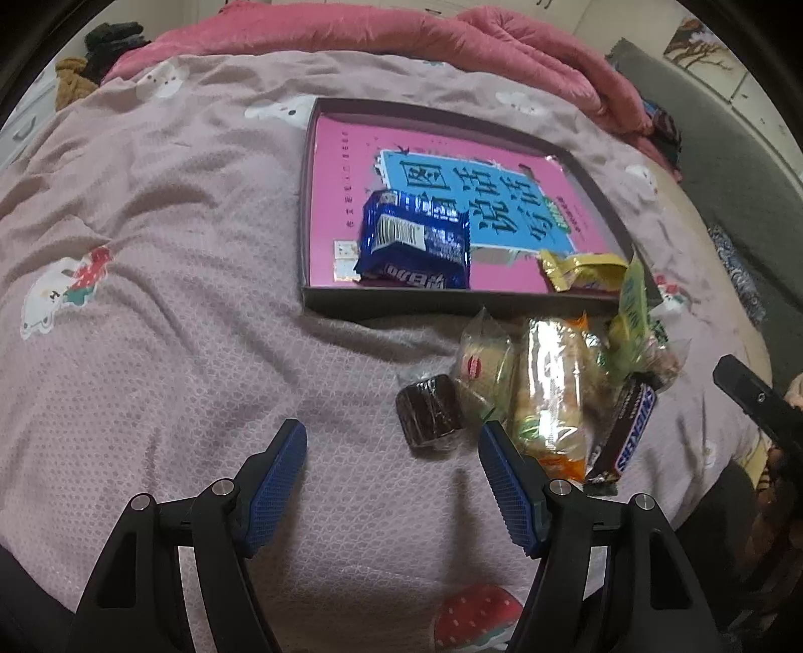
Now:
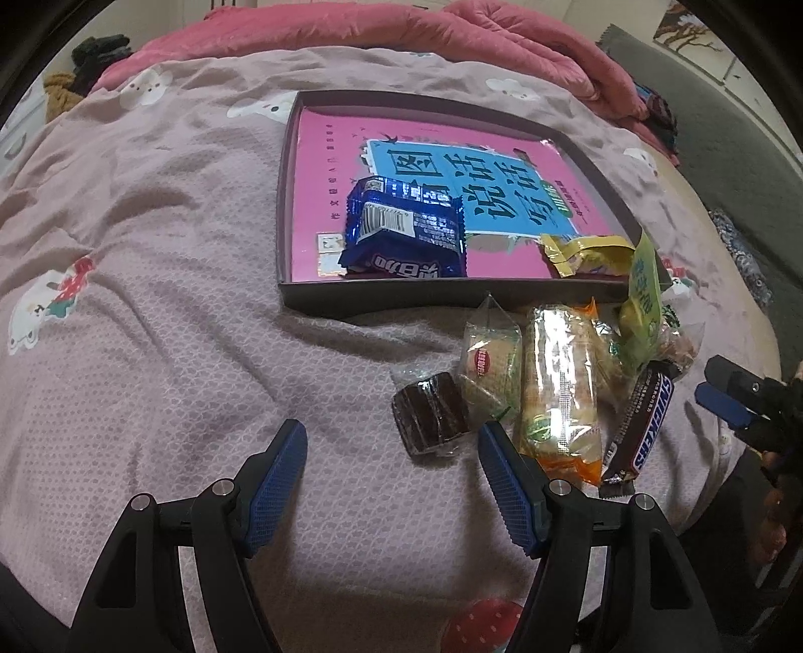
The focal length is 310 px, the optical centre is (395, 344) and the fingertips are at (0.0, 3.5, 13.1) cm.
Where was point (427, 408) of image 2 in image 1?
[424, 406]
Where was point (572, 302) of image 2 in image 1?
[565, 314]
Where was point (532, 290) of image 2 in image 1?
[529, 302]
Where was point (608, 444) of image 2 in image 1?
[592, 446]
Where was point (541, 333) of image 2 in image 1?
[535, 343]
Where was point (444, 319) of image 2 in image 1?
[447, 326]
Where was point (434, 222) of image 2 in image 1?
[443, 236]
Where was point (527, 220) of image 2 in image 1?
[528, 235]
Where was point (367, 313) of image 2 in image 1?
[379, 317]
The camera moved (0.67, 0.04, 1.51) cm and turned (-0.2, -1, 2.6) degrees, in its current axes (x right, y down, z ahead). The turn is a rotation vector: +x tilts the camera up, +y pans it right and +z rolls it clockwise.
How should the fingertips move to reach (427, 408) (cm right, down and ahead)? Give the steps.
Match in image 1: (424, 406)
Lens distortion: small
Corrected for the turn = (424, 406) rotated by (0.2, 1, -2.6) degrees = (432, 403)
Disparity in x = 432 - 427 = 5 px, too small to triangulate
Estimated depth ≈ 12.0 cm
Right of the camera = (x - centre x) · depth / focal length = (427 - 395) · 12.0 / 310 = 1.2 cm
Down from the camera = (y - centre y) · depth / focal length = (408 - 344) · 12.0 / 310 = 2.5 cm
From the fingertips = (right, down, depth) - fingertips = (1.2, 2.5, 12.0) - (0.0, 3.5, 13.1) = (1.2, -1.0, -1.1) cm
If I closed now, would that point be between the fingertips? maybe
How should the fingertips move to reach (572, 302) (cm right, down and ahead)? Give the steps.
Match in image 1: (565, 314)
Lens distortion: too large to triangulate
Estimated depth ≈ 16.8 cm
Right of the camera ≈ 10.9 cm
Down from the camera ≈ -2.6 cm
From the fingertips = (right, down, depth) - fingertips = (10.9, -2.6, 16.8) - (0.0, 3.5, 13.1) = (10.9, -6.1, 3.7) cm
If I closed now, would that point be between the fingertips? no
